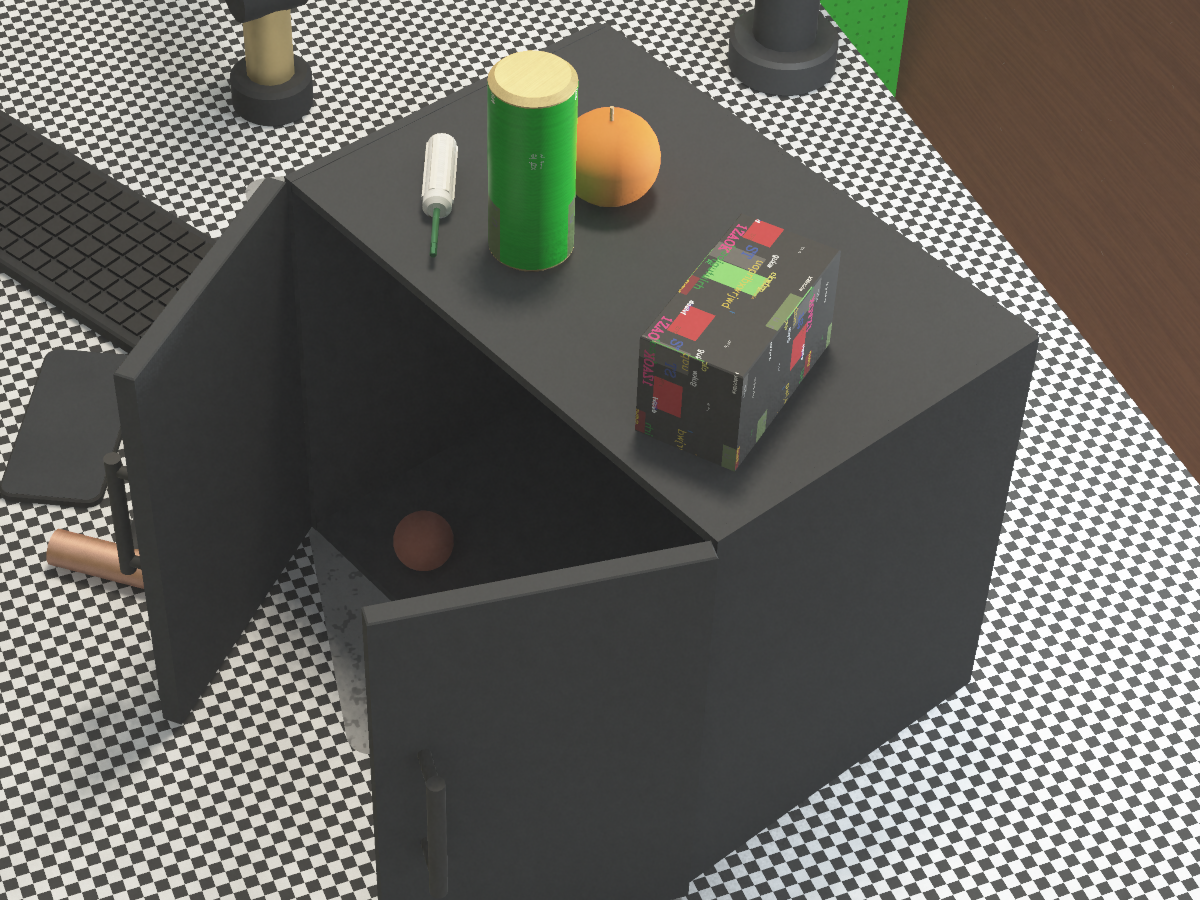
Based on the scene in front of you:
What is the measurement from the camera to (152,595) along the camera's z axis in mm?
1670

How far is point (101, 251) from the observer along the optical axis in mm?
2071

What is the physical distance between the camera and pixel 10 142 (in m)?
2.17

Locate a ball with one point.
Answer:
[423,540]

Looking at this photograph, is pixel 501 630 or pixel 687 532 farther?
pixel 687 532

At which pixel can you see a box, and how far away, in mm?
(736,341), 1457 mm

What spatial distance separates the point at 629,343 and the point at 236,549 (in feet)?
1.16

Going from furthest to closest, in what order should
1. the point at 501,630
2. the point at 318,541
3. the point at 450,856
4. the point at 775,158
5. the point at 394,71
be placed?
the point at 394,71 → the point at 318,541 → the point at 775,158 → the point at 450,856 → the point at 501,630

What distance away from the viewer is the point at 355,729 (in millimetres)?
1764

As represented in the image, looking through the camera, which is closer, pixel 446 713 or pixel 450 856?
pixel 446 713

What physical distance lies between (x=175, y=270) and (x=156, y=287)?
0.078 ft

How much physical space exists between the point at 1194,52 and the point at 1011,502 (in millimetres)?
1964

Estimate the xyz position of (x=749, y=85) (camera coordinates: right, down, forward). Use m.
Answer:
(0.129, -0.315, 2.264)

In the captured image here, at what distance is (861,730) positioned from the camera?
1.73 meters

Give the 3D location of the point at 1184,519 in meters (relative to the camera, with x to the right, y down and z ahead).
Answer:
(0.430, 0.051, 1.922)

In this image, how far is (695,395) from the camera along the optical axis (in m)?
1.47

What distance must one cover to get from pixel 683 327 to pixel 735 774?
1.066ft

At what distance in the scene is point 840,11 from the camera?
3377mm

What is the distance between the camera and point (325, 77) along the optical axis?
226.4cm
